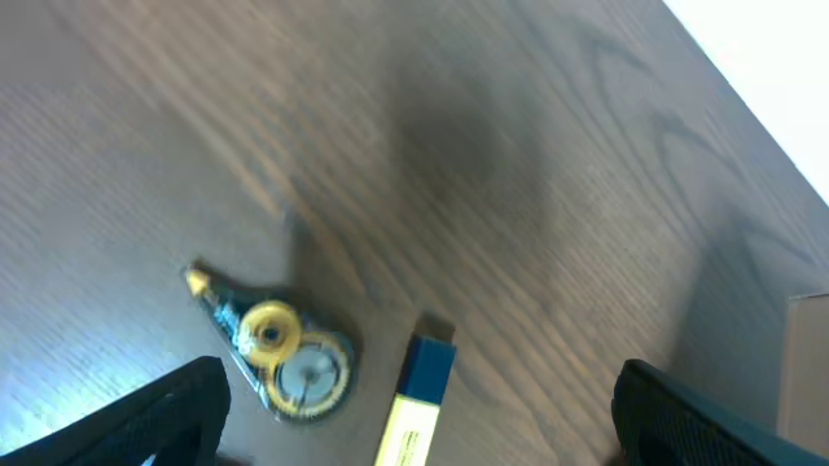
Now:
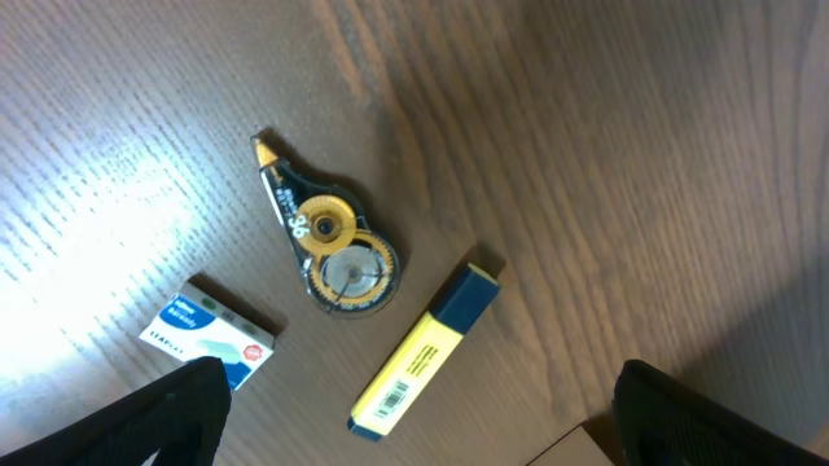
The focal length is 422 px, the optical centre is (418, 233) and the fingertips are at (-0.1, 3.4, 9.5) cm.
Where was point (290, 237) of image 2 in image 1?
[236, 356]
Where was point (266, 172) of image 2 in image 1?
[200, 300]
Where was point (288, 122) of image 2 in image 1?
[214, 250]
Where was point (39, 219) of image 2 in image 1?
out of view
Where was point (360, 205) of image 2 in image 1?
[300, 306]
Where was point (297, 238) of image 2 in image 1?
[243, 356]
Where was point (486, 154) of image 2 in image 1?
[401, 234]
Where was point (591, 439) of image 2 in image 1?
out of view
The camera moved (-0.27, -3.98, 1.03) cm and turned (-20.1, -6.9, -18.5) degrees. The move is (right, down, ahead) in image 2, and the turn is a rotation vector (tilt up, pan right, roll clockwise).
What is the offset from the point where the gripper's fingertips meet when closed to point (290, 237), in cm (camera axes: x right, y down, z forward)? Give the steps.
Same point in image 1: (236, 356)
Lens distortion: small
With the camera's turn undone = (236, 356) rotated by (20.1, 6.9, 18.5) degrees = (291, 153)
Disparity in y = 153 - 237 = -84 px
Pixels from centre = 153 - 233 = -80 px
Depth = (focal length * move down - pixels from centre * move ahead) / disparity = (422 * (-3.98) - (-80) * 1.03) / (-84) = (-1679.56 - (-82.4)) / (-84) = -1597.16 / (-84) = 19.0 cm
Right of the camera = (x - centre x) * depth / focal length = (290 - 418) * 19.0 / 422 = -5.8 cm
Down from the camera = (y - centre y) * depth / focal length = (237 - 233) * 19.0 / 422 = 0.2 cm
Offset = (right, down, depth) - fingertips = (-5.8, 0.2, 19.0) - (-0.1, 3.4, 9.5) = (-5.7, -3.2, 9.5) cm
If I closed now, would that point be between the fingertips? no
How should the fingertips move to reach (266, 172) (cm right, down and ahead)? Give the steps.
Same point in image 1: (200, 300)
Lens distortion: small
With the camera's turn undone = (200, 300) rotated by (20.1, 6.9, 18.5) degrees = (269, 89)
Disparity in y = 89 - 172 = -83 px
Pixels from centre = 89 - 233 = -144 px
Depth = (focal length * move down - pixels from centre * move ahead) / disparity = (422 * (-3.98) - (-144) * 1.03) / (-83) = (-1679.56 - (-148.32)) / (-83) = -1531.24 / (-83) = 18.4 cm
Right of the camera = (x - centre x) * depth / focal length = (266 - 418) * 18.4 / 422 = -6.6 cm
Down from the camera = (y - centre y) * depth / focal length = (172 - 233) * 18.4 / 422 = -2.7 cm
Offset = (right, down, depth) - fingertips = (-6.6, -2.7, 18.4) - (-0.1, 3.4, 9.5) = (-6.5, -6.1, 8.9) cm
If I closed now, would that point be between the fingertips? no
